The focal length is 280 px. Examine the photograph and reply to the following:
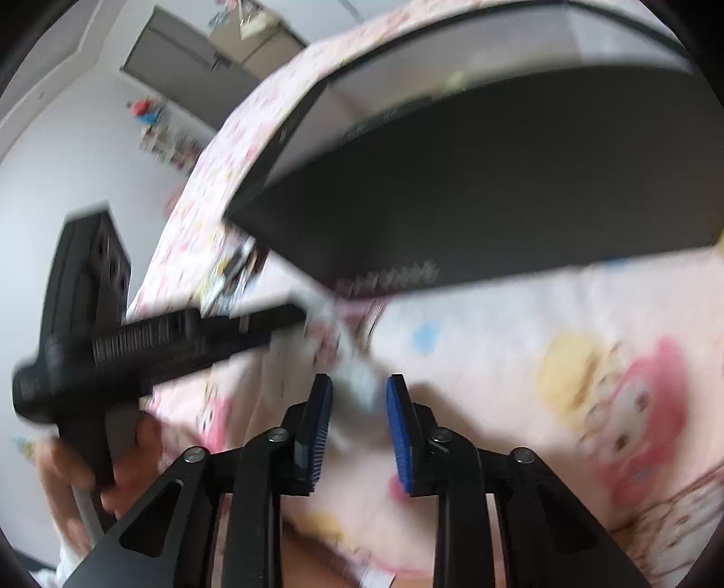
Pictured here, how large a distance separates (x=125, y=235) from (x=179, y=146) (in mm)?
967

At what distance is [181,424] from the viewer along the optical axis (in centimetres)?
27.5

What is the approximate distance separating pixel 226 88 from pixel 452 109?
290.2 cm

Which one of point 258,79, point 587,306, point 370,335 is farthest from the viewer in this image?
point 258,79

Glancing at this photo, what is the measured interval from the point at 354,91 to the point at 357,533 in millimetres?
391

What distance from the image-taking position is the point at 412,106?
0.073 meters

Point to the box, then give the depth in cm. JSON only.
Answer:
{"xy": [498, 181], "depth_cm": 8.9}

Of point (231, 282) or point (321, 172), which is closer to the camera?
point (321, 172)

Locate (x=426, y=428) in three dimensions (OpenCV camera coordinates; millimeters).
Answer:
(23, 41, 90)

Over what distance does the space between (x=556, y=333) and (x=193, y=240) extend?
650mm

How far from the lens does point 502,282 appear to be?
126 mm

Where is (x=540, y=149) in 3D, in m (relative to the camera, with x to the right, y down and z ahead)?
(0.063, -0.056, 0.071)

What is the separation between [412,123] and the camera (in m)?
0.078

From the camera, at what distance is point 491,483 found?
0.216ft

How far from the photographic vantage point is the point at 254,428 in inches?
7.58

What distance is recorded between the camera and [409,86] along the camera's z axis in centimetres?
23.0

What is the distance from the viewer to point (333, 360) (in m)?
0.170

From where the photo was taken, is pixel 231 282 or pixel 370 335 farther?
pixel 231 282
